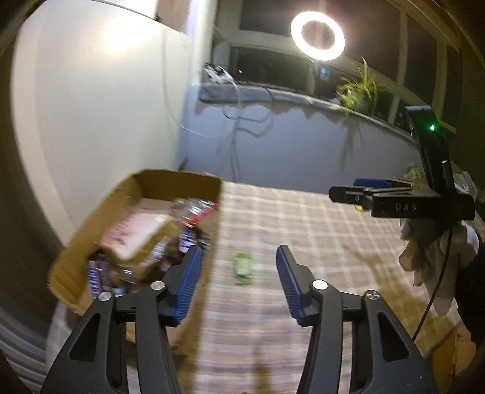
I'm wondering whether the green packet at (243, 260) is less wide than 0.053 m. yes
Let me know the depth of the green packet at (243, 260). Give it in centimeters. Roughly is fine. 25 cm
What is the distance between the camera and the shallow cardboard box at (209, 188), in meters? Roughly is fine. 0.31 m
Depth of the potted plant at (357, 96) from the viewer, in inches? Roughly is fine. 22 in
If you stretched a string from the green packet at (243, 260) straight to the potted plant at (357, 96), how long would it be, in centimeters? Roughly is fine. 77 cm
